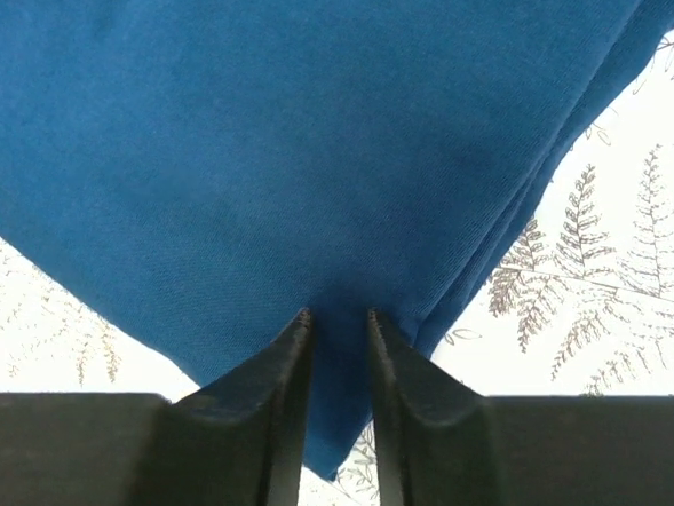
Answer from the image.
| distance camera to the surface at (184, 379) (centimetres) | 18.9 |
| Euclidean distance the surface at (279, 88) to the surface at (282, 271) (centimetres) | 5.5 |
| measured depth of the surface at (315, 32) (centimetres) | 12.7 |
